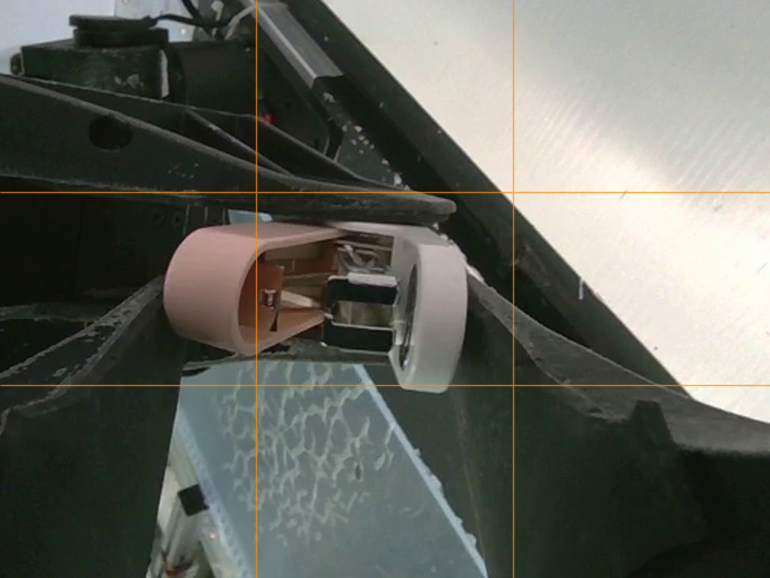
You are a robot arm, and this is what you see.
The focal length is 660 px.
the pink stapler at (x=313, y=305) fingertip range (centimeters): 0.5
